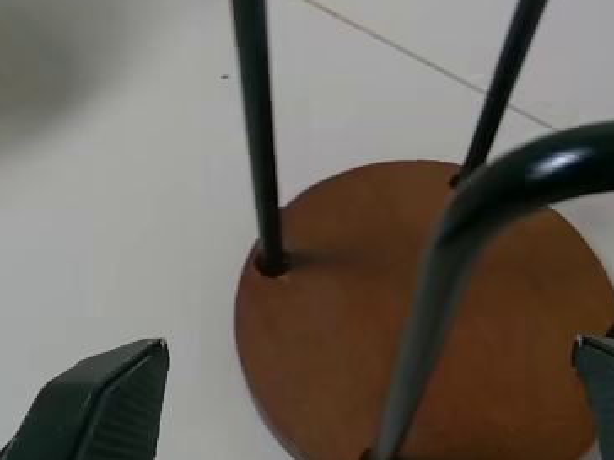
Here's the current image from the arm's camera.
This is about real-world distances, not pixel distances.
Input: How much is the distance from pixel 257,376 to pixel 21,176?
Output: 108 millimeters
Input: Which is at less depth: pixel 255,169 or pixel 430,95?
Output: pixel 255,169
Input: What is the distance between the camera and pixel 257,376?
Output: 174 millimeters
